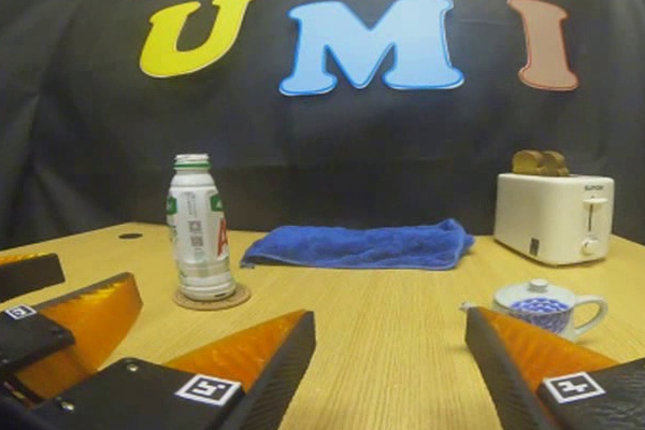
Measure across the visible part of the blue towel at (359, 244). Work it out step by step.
True span ≈ 35.7 cm
Edges: (253, 244), (471, 244)
Apparent span = 471 - 253 = 218 px
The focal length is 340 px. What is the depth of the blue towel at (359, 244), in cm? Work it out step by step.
Distance from the camera = focal length * true span / apparent span = 340 * 35.7 / 218 = 55.7 cm
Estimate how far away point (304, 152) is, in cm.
68.9
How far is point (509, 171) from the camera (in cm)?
68.3
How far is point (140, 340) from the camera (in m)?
0.239
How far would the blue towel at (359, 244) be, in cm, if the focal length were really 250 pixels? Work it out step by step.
Distance from the camera = focal length * true span / apparent span = 250 * 35.7 / 218 = 40.9 cm
